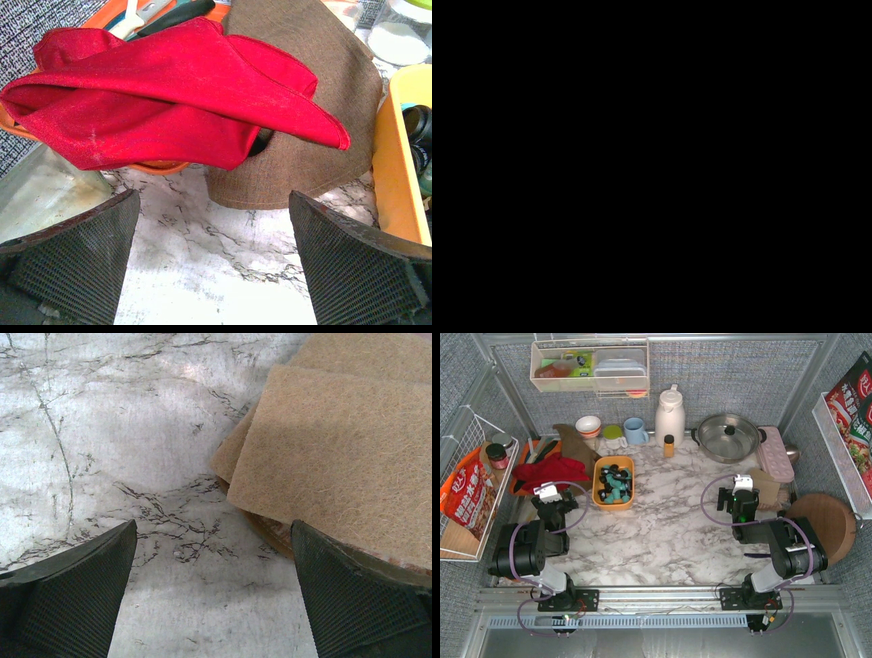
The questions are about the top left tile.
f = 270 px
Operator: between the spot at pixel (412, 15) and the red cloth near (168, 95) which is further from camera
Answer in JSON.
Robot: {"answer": "spot at pixel (412, 15)"}
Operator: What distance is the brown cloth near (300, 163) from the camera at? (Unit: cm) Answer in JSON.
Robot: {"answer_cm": 24.7}
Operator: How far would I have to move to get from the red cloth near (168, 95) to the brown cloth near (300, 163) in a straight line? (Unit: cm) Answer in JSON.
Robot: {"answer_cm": 13.8}
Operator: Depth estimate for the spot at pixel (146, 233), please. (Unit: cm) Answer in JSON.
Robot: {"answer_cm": 21.5}
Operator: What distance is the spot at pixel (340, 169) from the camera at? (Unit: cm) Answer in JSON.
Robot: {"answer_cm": 25.0}
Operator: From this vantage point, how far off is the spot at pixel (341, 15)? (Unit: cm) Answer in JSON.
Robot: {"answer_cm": 32.7}
